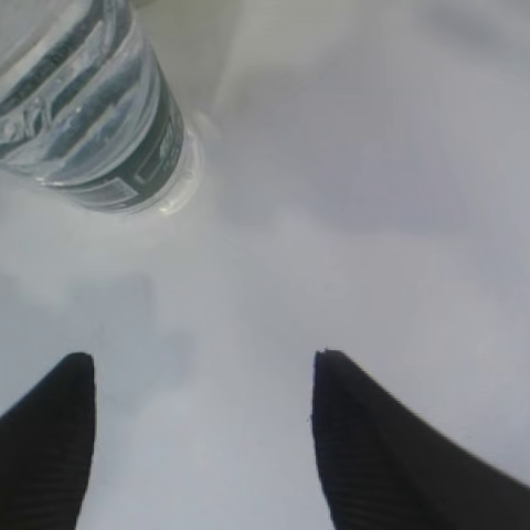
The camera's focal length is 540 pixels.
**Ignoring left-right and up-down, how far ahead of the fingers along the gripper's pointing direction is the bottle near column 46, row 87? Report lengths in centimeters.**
2.7

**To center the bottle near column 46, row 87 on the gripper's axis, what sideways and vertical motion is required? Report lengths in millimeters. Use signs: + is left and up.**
[36, 62]

